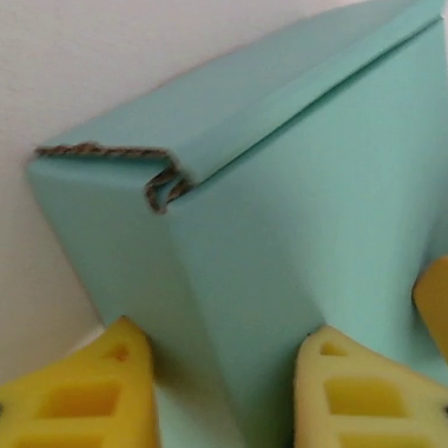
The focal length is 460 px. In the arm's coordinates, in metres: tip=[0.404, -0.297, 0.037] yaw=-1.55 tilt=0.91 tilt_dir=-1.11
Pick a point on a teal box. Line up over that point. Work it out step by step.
Teal box: pixel (265, 199)
Where the gripper would land: (144, 319)
Offset right in the picture ≈ -0.008 m, ignoring height (the point only appears right of the landing spot because of the viewpoint)
Offset up in the picture ≈ 0.034 m
Picture right, in the arm's axes = (cos(yaw), sin(yaw)) = (cos(-1.55), sin(-1.55)) = (0.021, -1.000)
Picture up, in the arm's axes = (-sin(yaw), cos(yaw)) = (1.000, 0.021)
Move = offset right × picture right + offset up × picture up = -0.008 × (0.021, -1.000) + 0.034 × (1.000, 0.021) = (0.034, 0.009) m
Target = tip + move = (0.404, -0.297) + (0.034, 0.009) = (0.438, -0.288) m
Distance to move = √(0.034² + 0.009²) = 0.035 m
Already lined up (within 0.02 m)? 0.035 ≥ 0.02, so no
